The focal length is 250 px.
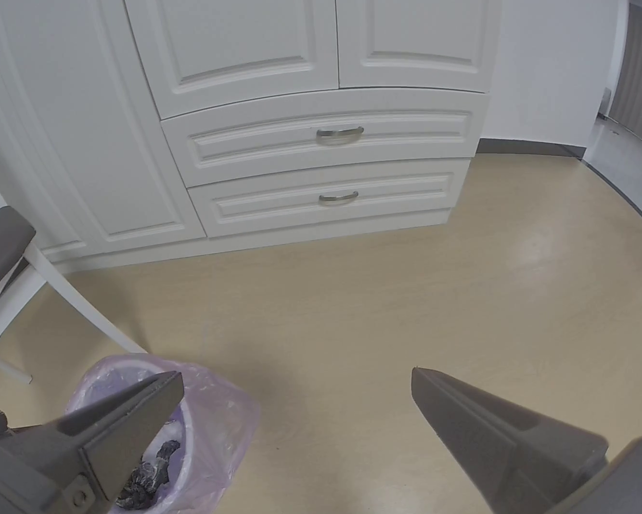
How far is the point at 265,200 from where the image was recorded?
0.650 meters

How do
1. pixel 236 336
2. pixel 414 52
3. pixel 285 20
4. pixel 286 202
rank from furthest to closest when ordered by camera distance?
1. pixel 286 202
2. pixel 236 336
3. pixel 414 52
4. pixel 285 20

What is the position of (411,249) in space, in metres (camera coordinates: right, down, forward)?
(0.285, -0.024, 0.765)

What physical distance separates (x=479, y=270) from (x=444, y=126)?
0.424 m

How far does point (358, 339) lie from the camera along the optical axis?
22.56 inches

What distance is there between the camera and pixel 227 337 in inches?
22.69

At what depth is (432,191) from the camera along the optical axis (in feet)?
2.347

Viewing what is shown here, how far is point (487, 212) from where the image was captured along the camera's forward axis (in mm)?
889

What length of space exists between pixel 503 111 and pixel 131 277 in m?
1.888

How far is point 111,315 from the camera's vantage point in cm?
60.3

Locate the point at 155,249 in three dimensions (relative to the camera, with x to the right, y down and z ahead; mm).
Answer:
(-544, -23, 715)

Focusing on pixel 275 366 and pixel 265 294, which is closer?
pixel 275 366

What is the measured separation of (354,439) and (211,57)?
799mm

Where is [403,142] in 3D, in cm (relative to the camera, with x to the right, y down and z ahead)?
(21.1, -28.3, 57.9)

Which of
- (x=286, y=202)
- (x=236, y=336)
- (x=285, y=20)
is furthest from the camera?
(x=286, y=202)

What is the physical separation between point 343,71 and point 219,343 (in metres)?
0.681

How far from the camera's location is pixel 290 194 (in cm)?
64.9

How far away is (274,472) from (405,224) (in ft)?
2.499

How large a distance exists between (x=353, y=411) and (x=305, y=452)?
12.6 cm

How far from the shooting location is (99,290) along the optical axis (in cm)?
66.4

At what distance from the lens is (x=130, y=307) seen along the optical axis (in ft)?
2.053

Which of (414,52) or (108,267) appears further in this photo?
(108,267)
